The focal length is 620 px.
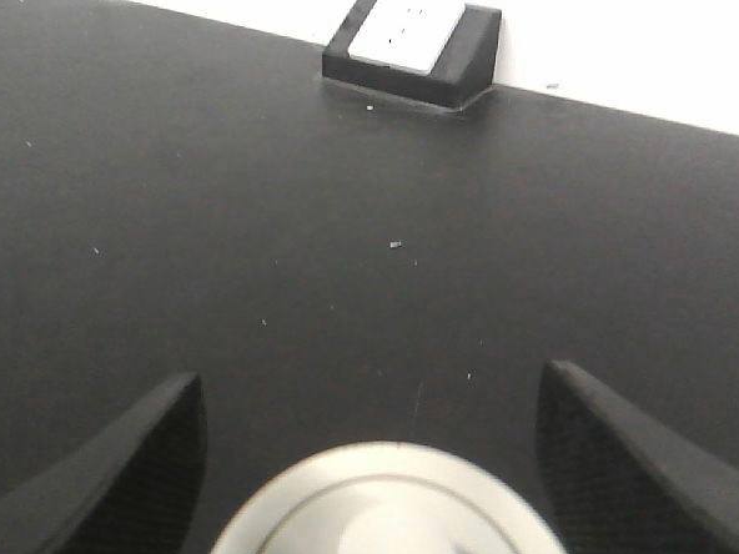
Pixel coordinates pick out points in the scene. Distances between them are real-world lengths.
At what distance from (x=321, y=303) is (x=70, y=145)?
0.883 feet

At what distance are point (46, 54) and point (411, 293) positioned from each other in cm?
51.6

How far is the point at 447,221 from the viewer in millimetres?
402

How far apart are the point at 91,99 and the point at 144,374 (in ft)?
1.167

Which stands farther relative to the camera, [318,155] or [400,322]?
[318,155]

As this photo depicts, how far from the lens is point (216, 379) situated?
28.4 centimetres

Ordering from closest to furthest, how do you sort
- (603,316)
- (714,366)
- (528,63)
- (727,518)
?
(727,518), (714,366), (603,316), (528,63)

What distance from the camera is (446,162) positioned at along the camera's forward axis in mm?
469

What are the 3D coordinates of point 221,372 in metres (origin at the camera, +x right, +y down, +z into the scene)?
(-0.068, 0.044, 0.287)

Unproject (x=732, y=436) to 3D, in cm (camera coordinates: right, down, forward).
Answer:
(15.5, 6.8, 27.1)

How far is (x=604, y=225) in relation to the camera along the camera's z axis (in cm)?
40.5

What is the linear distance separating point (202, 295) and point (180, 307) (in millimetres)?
14

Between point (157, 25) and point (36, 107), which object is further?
point (157, 25)

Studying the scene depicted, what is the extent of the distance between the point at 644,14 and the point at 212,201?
1.289 ft

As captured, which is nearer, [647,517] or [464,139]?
[647,517]

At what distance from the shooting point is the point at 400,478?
14.4cm

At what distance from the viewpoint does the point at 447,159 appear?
1.557 ft

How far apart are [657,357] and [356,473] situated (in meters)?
0.217

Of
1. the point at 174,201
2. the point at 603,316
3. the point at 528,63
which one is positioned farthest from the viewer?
the point at 528,63

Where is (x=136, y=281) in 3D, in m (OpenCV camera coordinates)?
(-0.127, 0.002, 0.338)

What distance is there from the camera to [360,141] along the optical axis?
49.3 centimetres

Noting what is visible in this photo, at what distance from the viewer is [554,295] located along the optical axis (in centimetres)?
34.4

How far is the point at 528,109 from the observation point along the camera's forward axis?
1.840 ft
